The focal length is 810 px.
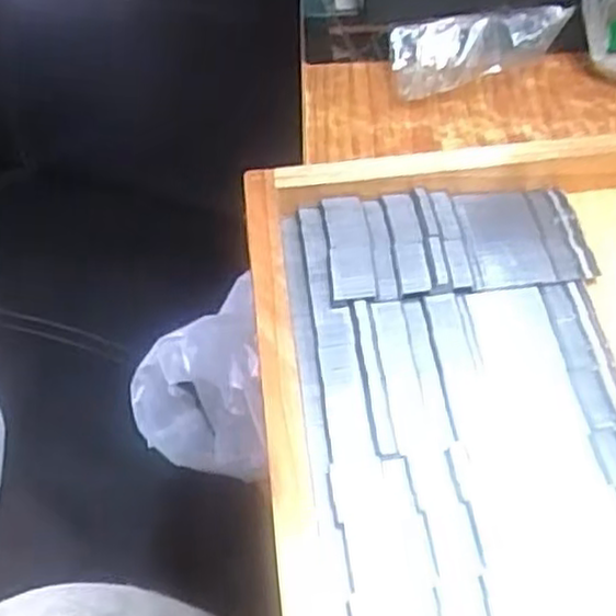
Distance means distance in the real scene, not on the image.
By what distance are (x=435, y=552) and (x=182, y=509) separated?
503 millimetres

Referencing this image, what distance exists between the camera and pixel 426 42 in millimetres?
387

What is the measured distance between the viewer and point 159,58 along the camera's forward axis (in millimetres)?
862

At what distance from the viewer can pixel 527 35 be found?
1.258ft

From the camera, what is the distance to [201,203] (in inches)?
34.27

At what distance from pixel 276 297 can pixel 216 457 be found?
422mm

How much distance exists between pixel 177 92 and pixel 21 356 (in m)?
0.32

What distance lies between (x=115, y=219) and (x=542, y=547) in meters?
0.72

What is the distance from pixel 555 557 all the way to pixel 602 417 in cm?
5.5

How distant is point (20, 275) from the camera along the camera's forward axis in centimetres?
82.1

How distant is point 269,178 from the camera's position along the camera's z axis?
0.32 meters

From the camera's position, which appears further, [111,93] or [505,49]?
[111,93]

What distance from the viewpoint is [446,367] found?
0.28 meters

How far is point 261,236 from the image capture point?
0.30 m

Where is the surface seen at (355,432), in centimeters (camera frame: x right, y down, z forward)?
(1.5, 4.0, 26.1)

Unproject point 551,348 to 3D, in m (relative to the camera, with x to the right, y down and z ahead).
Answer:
(0.087, 0.014, 0.283)

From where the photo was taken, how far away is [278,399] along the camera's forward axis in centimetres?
25.4

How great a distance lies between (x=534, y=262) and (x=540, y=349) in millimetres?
42

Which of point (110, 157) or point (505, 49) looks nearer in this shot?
point (505, 49)

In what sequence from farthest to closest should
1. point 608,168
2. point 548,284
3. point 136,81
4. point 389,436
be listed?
point 136,81 > point 608,168 > point 548,284 > point 389,436

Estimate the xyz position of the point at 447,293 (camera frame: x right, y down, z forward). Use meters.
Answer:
(0.052, -0.005, 0.297)

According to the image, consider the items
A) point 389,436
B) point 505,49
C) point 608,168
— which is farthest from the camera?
point 505,49

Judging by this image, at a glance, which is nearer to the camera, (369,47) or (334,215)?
(334,215)
